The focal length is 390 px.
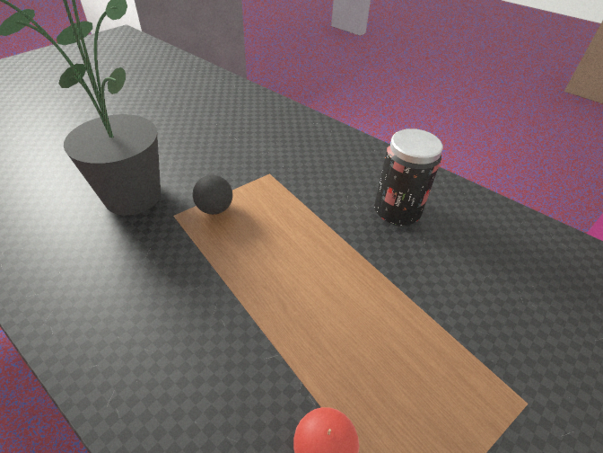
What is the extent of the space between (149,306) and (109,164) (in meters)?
0.213

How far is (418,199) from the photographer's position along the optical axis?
2.056ft

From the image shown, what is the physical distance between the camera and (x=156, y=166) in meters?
0.645

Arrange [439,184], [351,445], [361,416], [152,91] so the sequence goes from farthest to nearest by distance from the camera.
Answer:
[152,91] → [439,184] → [361,416] → [351,445]

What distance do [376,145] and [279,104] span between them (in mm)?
269

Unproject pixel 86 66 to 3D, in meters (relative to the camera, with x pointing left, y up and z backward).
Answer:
(0.285, 0.213, -0.517)

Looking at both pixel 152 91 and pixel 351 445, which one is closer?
pixel 351 445

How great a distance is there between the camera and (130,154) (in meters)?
0.581

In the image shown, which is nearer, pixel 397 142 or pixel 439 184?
pixel 397 142

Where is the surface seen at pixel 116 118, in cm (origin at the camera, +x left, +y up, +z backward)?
(30.9, 18.1, -65.0)

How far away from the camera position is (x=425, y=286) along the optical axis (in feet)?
1.919

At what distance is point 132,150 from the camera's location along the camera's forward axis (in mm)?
588

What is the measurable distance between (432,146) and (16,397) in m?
1.317

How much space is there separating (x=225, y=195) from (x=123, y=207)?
0.173m

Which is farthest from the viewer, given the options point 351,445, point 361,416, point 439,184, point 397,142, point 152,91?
point 152,91

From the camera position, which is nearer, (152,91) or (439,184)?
(439,184)

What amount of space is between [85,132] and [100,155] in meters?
0.073

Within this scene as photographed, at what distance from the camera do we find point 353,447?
382mm

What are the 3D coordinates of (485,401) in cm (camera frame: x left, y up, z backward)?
(-22.1, -20.9, -46.9)

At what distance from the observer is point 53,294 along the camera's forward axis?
55.0cm

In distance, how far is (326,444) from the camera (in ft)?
1.227

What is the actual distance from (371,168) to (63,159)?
24.04 inches

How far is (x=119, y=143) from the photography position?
1.967 feet
